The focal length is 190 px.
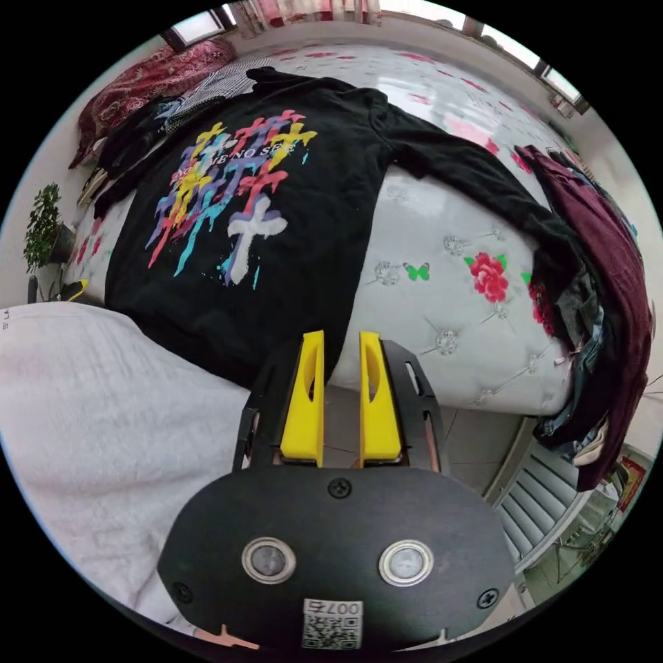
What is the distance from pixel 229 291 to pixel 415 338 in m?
0.268

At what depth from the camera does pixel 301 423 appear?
0.069 meters

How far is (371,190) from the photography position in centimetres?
23.0

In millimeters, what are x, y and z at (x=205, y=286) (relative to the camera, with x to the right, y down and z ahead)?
(-194, -81, 254)

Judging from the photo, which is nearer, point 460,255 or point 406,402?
point 406,402

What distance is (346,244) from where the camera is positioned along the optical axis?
0.774 ft

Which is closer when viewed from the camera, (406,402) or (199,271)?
(406,402)

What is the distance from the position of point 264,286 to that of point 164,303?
202 millimetres

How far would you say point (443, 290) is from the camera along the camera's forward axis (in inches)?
9.57

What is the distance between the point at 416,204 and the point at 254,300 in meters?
0.283

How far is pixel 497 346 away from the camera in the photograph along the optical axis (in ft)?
0.779

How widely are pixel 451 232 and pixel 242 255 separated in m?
0.317

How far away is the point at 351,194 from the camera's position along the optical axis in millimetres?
231

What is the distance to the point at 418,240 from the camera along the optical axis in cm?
24.3

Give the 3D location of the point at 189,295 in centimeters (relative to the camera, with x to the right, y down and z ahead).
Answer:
(-22.8, -7.1, 25.6)

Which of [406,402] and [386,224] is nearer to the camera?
[406,402]

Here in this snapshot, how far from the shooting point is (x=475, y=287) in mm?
240

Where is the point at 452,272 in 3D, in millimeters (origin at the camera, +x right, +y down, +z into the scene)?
(175, -98, 242)

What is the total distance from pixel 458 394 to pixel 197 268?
0.454 metres

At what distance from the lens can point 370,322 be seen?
248 millimetres

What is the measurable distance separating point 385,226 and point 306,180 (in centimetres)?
14.3
